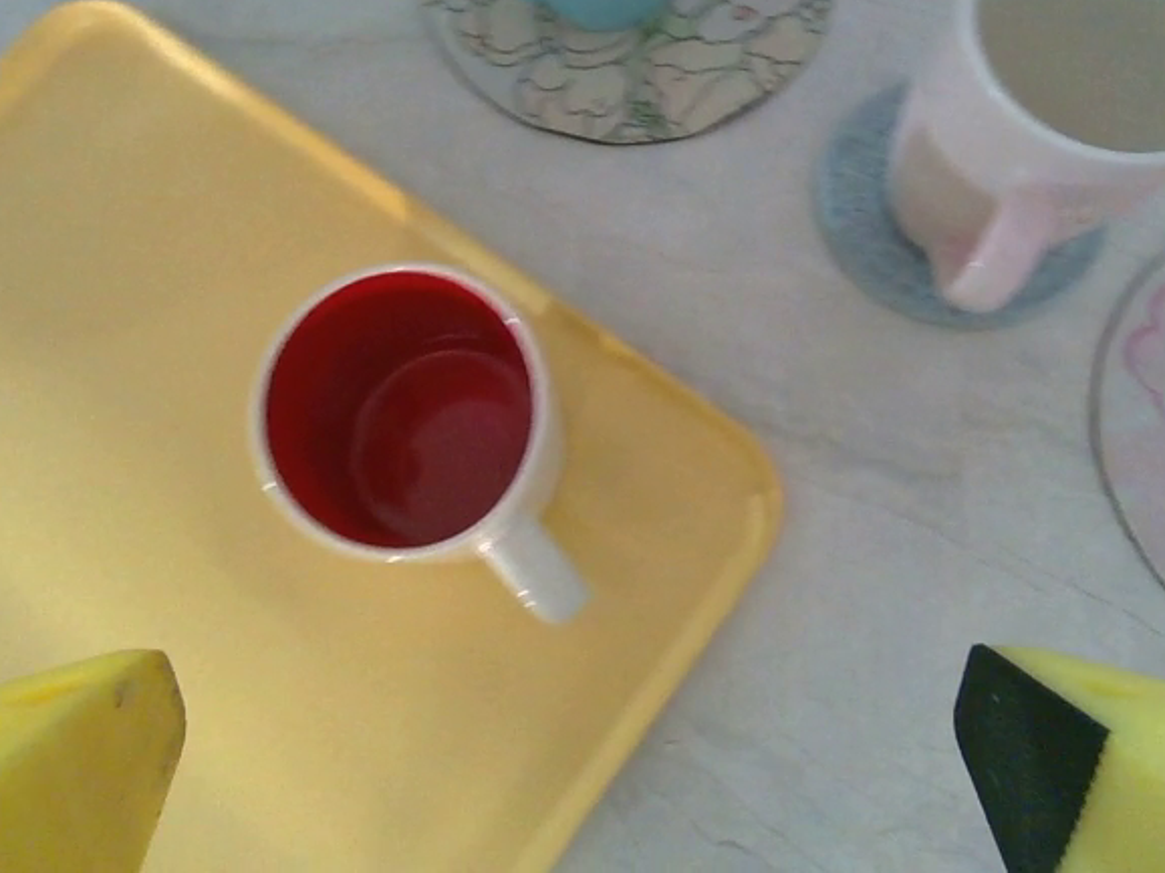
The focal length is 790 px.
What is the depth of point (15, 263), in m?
0.331
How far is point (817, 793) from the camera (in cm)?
26.3
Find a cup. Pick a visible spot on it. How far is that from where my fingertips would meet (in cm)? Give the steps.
Where the fingertips would meet: at (569, 690), depth ≈ 9.3 cm
Cup: at (408, 424), depth ≈ 29.4 cm
Forward = object depth - fingertip depth = 29.4 - 9.3 = 20.1 cm
Right of the fingertips ≈ -5.7 cm
Down from the fingertips ≈ -2.3 cm
Distance = √(forward² + right² + down²) = √(20.1² + (-5.7)² + (-2.3)²) = 21.0 cm
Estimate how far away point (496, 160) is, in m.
0.330
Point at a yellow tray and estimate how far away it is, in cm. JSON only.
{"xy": [130, 216], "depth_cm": 33.2}
